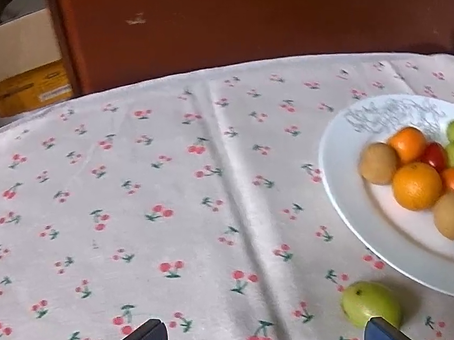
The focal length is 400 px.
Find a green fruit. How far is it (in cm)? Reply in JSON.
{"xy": [365, 300], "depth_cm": 20.0}
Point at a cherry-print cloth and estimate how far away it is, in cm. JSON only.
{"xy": [174, 199], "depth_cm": 26.3}
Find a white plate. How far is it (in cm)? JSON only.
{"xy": [403, 238], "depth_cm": 24.0}
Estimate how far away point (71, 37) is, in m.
0.28
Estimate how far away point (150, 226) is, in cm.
24.9
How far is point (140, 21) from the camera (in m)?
0.29
